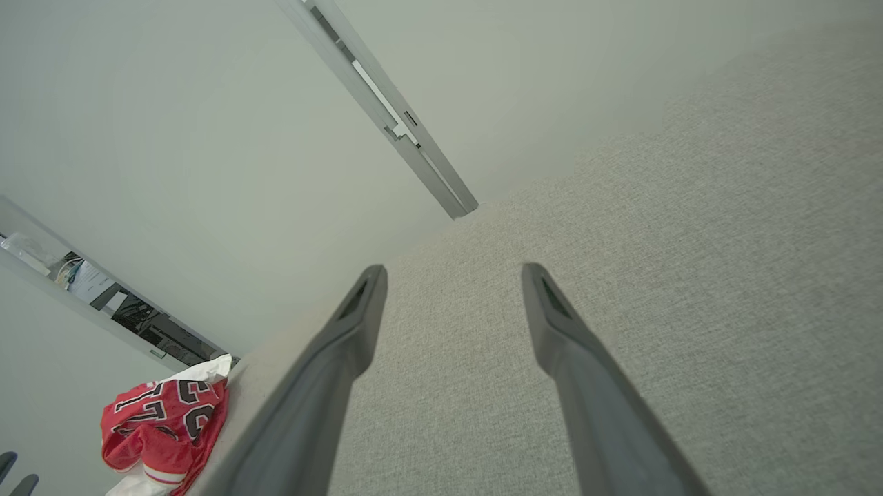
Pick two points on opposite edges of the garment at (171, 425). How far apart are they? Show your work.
True span: about 13.4 cm
Edges: (114, 401), (213, 443)
Span in the image = sqrt((213 - 114)^2 + (443 - 401)^2) = 108 px
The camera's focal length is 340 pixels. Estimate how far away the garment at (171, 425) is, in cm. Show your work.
Distance = focal length * true span / span in the image = 340 * 13.4 / 108 = 42.2 cm
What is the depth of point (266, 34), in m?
0.633
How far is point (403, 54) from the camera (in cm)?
63.7
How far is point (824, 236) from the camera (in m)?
0.179
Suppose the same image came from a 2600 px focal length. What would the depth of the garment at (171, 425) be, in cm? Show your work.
Distance = focal length * true span / span in the image = 2600 * 13.4 / 108 = 322.6 cm
